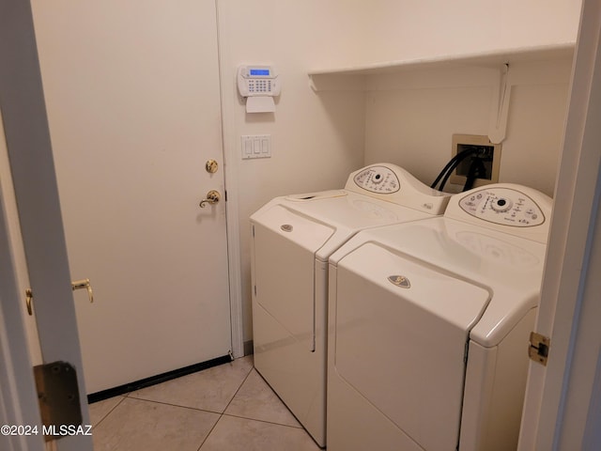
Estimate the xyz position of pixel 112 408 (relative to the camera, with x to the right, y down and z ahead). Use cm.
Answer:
(-93, 90, 219)

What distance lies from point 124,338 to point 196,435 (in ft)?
2.01

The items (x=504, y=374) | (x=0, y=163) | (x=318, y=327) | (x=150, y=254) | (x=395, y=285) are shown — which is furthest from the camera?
(x=150, y=254)

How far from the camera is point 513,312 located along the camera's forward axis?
1.09 m

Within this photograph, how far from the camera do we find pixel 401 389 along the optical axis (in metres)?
1.35

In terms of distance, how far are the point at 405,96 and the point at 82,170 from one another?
1640 millimetres

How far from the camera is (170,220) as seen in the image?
2215 millimetres

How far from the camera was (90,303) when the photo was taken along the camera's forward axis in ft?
6.93

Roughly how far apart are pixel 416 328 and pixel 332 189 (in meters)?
1.48

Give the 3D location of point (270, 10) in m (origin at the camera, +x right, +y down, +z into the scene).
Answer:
(-0.15, -1.07, 2.23)

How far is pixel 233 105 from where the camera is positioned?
223 centimetres

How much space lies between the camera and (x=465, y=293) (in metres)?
1.21

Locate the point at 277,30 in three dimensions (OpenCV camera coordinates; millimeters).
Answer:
(-117, -993, 2268)

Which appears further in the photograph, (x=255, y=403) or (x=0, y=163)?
(x=255, y=403)

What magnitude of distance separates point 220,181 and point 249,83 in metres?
0.51

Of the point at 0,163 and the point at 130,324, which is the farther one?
the point at 130,324

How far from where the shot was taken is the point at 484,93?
1.95m

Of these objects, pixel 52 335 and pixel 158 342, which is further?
pixel 158 342

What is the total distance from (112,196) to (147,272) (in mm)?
420

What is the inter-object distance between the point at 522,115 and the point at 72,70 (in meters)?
1.87

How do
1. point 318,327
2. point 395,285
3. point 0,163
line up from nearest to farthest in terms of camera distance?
point 0,163 → point 395,285 → point 318,327

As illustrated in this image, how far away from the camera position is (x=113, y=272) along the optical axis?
7.01 feet

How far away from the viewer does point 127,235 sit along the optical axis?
6.99 ft
